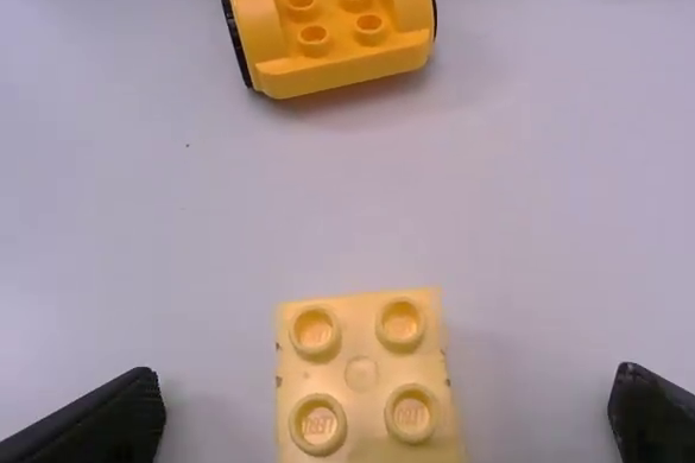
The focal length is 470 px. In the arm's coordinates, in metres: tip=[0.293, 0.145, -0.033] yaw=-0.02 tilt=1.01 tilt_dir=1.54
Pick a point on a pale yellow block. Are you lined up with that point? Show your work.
Pale yellow block: at (360, 406)
Where the gripper would land, going straight down: (384, 392)
Gap right in the picture ~ -0.005 m
Gap up in the picture ~ -0.005 m
Picture right, in the arm's axes = (cos(yaw), sin(yaw)) = (cos(-0.02), sin(-0.02)) = (1.000, -0.020)
Picture up, in the arm's axes = (-sin(yaw), cos(yaw)) = (0.020, 1.000)
Move = gap right * picture right + gap up * picture up = -0.005 * (1.000, -0.020) + (-0.005) * (0.020, 1.000) = (-0.005, -0.005) m
New position = tip + move = (0.293, 0.145) + (-0.005, -0.005) = (0.288, 0.140) m
Distance to move = sqrt((-0.005)**2 + (-0.005)**2) = 0.007 m
Lined up (within 0.02 m)? 0.007 < 0.02, so yes
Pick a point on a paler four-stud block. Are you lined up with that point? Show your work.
Paler four-stud block: at (362, 442)
Where the gripper would land, going straight down: (384, 392)
Gap right in the picture ~ -0.004 m
Gap up in the picture ~ -0.010 m
Picture right, in the arm's axes = (cos(yaw), sin(yaw)) = (cos(-0.02), sin(-0.02)) = (1.000, -0.020)
Picture up, in the arm's axes = (-sin(yaw), cos(yaw)) = (0.020, 1.000)
Move = gap right * picture right + gap up * picture up = -0.004 * (1.000, -0.020) + (-0.010) * (0.020, 1.000) = (-0.004, -0.010) m
New position = tip + move = (0.293, 0.145) + (-0.004, -0.010) = (0.289, 0.135) m
Distance to move = sqrt((-0.004)**2 + (-0.010)**2) = 0.011 m
Lined up (within 0.02 m)? 0.011 < 0.02, so yes
